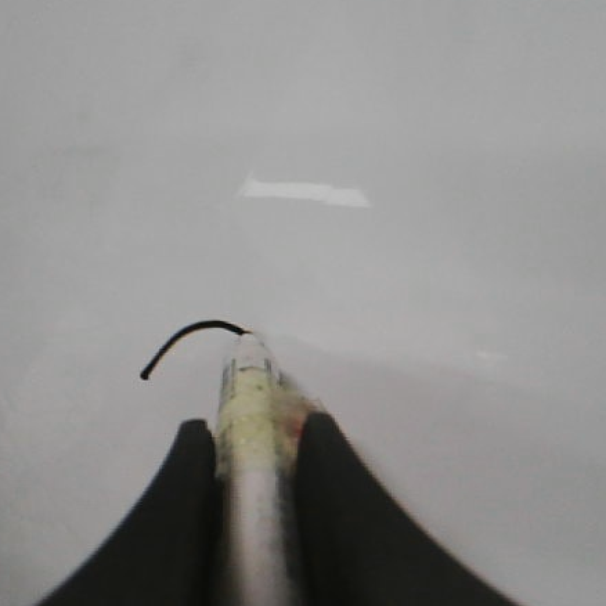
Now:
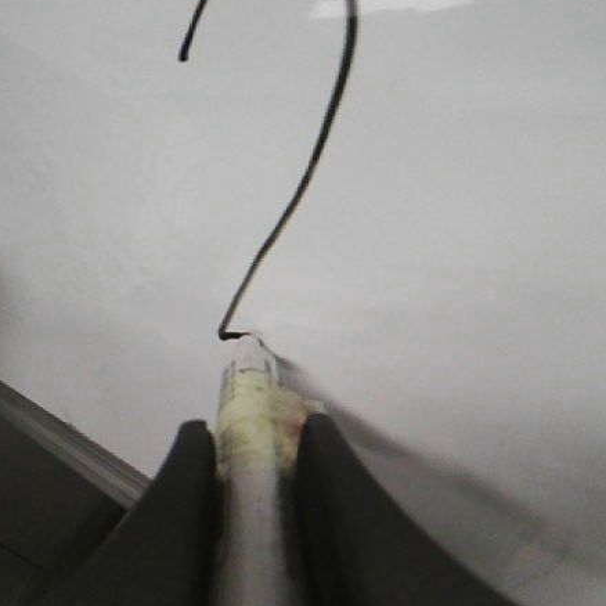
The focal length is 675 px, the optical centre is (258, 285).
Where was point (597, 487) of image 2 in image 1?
out of view
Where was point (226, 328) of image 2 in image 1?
hidden
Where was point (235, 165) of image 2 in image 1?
hidden
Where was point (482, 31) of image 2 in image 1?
[372, 440]
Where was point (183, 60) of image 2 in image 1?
[140, 375]
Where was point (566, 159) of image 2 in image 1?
hidden
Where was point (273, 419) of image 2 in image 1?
moved
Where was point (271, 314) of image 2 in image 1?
hidden
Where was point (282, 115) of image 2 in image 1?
hidden
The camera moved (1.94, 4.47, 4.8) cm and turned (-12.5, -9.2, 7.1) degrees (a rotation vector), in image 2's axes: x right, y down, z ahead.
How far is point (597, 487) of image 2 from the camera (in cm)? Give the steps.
In image 1: out of view, so can't triangulate
Estimated depth ≈ 14.4 cm
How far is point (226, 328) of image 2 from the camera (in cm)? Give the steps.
In image 1: hidden, so can't triangulate
Estimated depth ≈ 21.3 cm
